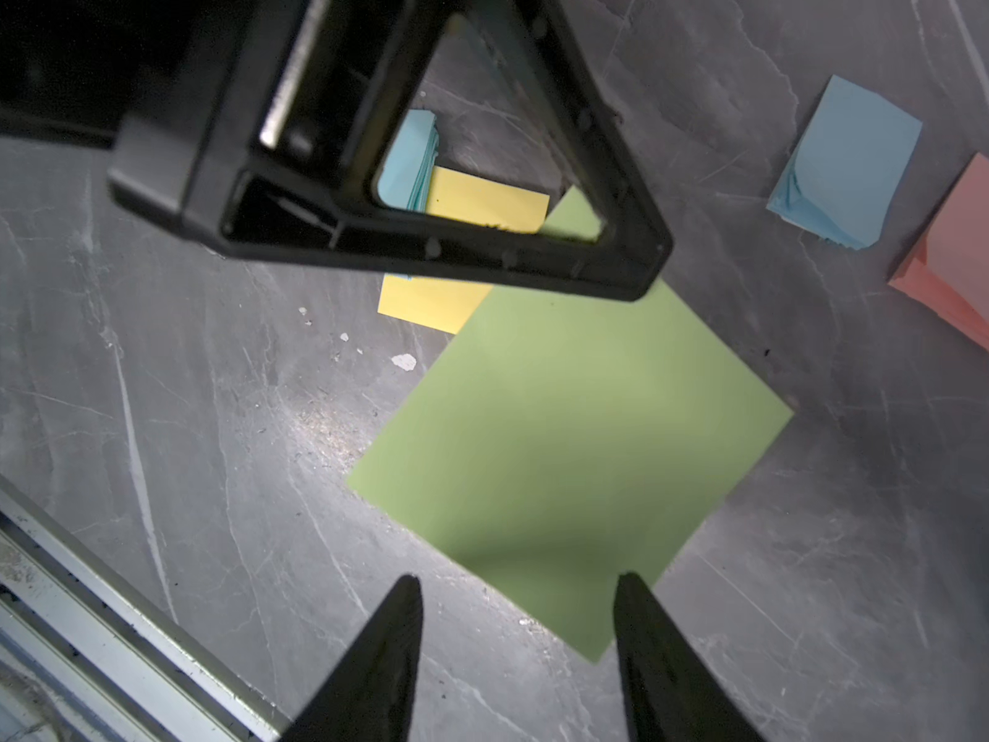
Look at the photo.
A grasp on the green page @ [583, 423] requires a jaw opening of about 73mm.
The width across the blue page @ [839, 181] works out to 52mm.
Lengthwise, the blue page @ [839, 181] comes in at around 78mm.
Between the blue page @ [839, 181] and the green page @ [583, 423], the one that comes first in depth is the green page.
